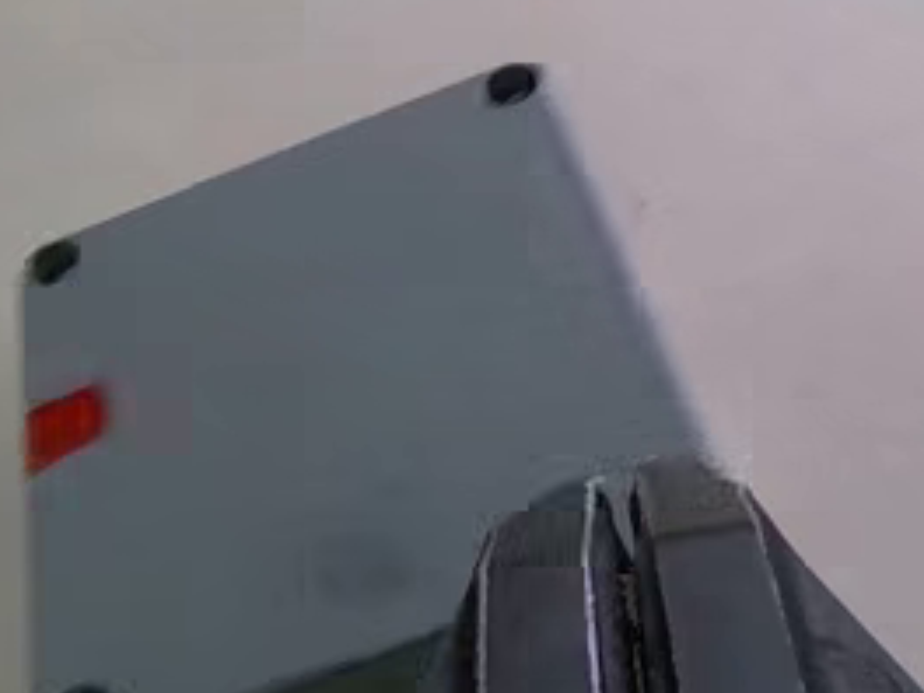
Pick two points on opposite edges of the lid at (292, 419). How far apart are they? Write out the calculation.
Physical size ≈ 6.5 cm
Edge pixels: (30, 523), (632, 285)
Size in the image = √((632 − 30)² + (523 − 285)²) = 647 px
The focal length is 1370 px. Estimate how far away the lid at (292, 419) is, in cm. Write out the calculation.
Depth = focal length × physical size ÷ size in the image = 1370 × 6.5 ÷ 647 = 13.8 cm
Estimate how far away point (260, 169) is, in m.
0.158
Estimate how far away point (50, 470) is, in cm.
14.2
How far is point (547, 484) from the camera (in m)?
0.120
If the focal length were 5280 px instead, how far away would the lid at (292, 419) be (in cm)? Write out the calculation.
Depth = focal length × physical size ÷ size in the image = 5280 × 6.5 ÷ 647 = 53.0 cm
